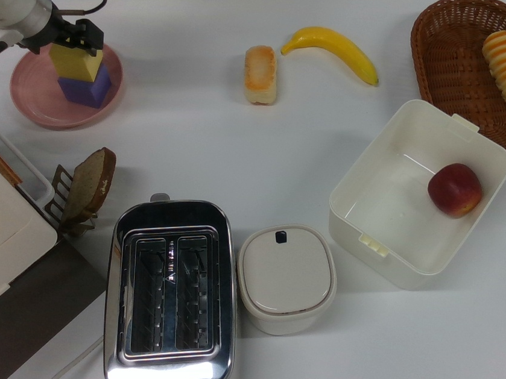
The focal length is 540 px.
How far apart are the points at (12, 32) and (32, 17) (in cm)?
3.2
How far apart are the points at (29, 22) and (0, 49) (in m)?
0.057
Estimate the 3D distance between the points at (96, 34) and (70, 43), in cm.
4.1
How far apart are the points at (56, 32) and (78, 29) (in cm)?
3.7
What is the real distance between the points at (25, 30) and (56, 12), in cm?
7.3
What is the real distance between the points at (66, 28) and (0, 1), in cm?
17.7
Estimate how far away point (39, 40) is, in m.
0.744
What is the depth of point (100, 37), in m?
0.835
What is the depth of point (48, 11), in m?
0.707
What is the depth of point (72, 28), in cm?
78.7
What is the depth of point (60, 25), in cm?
76.3
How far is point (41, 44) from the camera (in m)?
0.757
